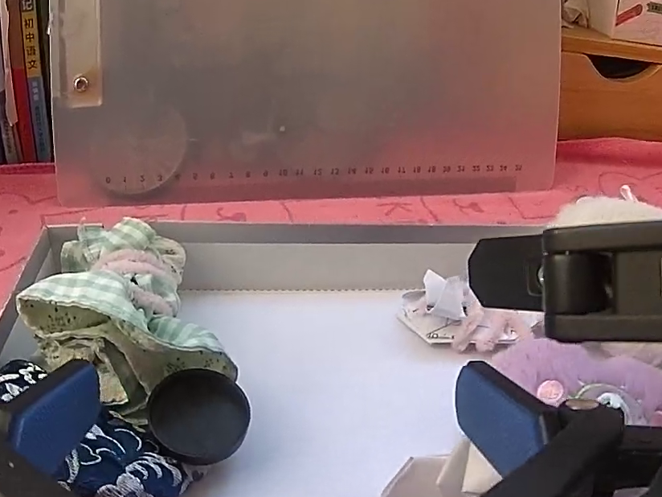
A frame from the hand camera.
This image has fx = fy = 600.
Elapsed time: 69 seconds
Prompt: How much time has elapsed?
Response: 69 seconds have elapsed.

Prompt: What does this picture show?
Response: A gripper reaches over a shallow box with a white bottom that holds bunched fabrics, a round black object and fluffy items, with a translucent clipboard standing behind it on a pink cloth.

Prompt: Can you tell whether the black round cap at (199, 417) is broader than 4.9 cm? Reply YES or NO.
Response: NO

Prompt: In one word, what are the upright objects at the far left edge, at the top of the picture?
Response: Books

